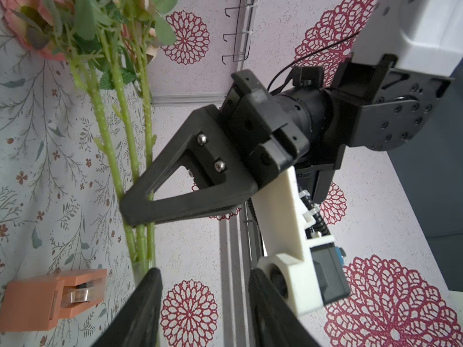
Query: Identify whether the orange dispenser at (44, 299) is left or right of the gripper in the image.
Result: left
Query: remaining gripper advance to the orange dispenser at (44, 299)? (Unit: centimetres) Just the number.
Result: 6.6
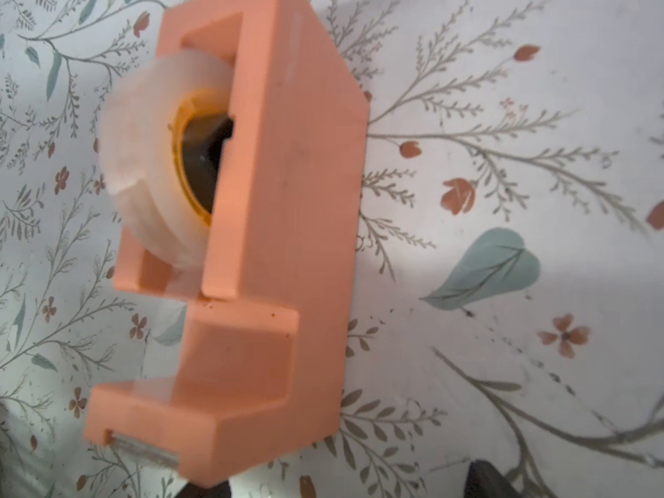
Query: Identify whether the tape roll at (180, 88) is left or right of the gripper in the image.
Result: left
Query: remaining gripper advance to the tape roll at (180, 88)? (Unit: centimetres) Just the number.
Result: 2.5
